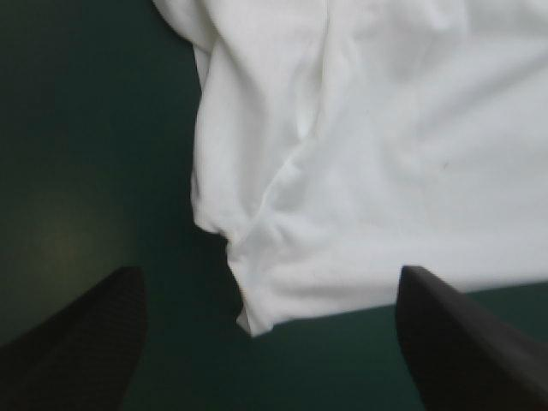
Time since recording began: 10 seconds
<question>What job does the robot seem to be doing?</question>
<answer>Probably folding or picking up fabric</answer>
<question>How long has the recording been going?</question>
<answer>10 seconds</answer>
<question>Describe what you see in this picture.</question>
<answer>A crumpled, partly folded white cloth lies on a dark green surface, with two dark, blurry gripper fingers at the bottom corners.</answer>
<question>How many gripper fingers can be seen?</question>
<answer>Two</answer>
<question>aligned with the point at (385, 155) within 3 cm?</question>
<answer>nope</answer>
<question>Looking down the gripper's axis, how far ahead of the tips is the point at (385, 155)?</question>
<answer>15.3 cm</answer>
